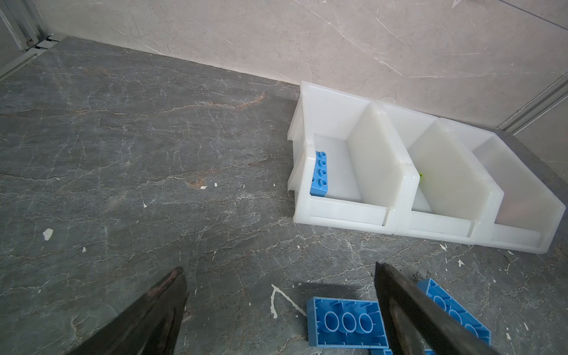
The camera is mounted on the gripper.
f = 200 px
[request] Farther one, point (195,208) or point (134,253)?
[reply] That would be point (195,208).
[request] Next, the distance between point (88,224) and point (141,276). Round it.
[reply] It comes to 7 centimeters.
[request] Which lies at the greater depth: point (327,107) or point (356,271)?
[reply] point (327,107)
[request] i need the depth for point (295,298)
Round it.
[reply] 19 centimeters, roughly.
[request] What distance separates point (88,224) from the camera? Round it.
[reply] That's 18 centimeters.
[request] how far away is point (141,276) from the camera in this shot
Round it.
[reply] 17 centimeters.
